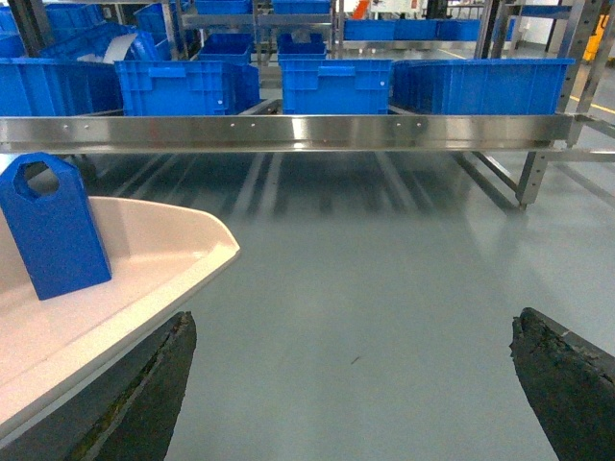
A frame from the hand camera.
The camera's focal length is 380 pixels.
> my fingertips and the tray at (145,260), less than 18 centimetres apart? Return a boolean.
False
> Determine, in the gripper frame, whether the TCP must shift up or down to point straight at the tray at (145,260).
Down
